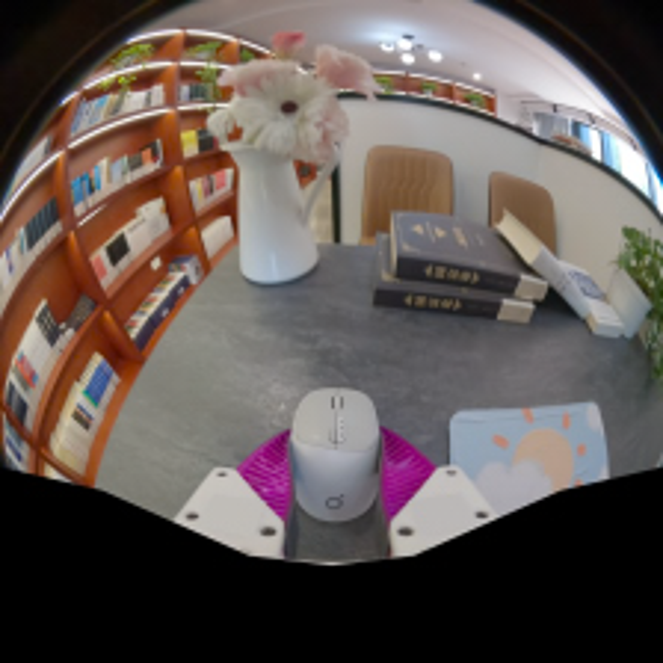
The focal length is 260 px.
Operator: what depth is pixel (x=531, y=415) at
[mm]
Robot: Somewhere near 199 millimetres.
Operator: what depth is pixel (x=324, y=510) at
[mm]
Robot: Somewhere near 128 millimetres.
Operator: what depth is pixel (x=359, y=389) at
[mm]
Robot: Somewhere near 242 millimetres.
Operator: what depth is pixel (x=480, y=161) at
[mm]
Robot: Somewhere near 909 millimetres.
